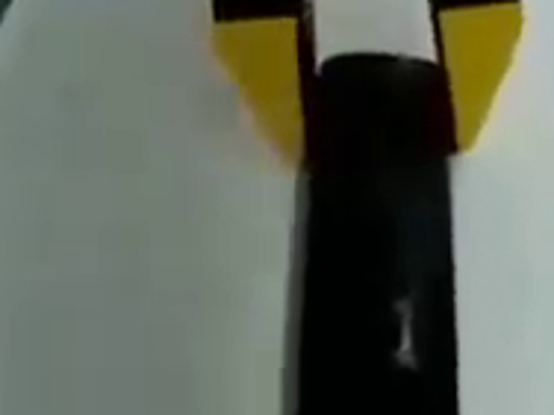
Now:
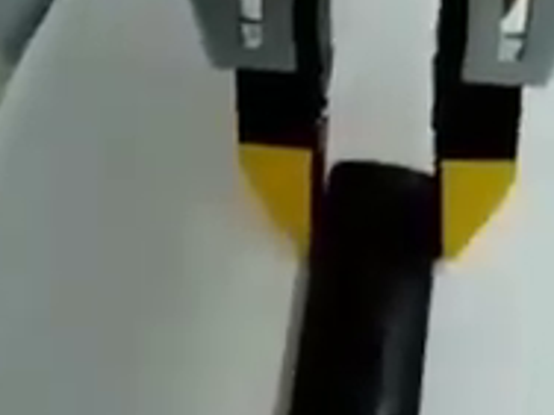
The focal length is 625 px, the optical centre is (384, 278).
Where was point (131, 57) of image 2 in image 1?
[104, 15]
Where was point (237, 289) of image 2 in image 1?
[236, 224]
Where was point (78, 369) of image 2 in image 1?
[64, 337]
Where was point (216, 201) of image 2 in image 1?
[206, 136]
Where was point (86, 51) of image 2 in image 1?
[58, 18]
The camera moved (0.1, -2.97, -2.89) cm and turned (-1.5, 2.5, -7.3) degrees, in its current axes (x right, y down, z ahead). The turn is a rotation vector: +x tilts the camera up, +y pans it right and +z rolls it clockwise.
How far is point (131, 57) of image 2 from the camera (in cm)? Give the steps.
Same point in image 1: (104, 15)
Lens distortion: too large to triangulate
Estimated depth ~ 22.9 cm
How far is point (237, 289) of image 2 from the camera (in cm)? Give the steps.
Same point in image 1: (236, 224)
Lens distortion: small
Corrected for the turn = (236, 224) rotated by (1.5, -2.5, 7.3) degrees = (216, 186)
Shift in y = 186 - 289 = -103 px
Pixels from centre = 186 - 278 = -92 px
Depth = (focal length * move down - pixels from centre * move ahead) / shift = (625 * (-2.97) - (-92) * (-2.89)) / (-103) = (-1856.25 - 265.88) / (-103) = -2122.13 / (-103) = 20.6 cm
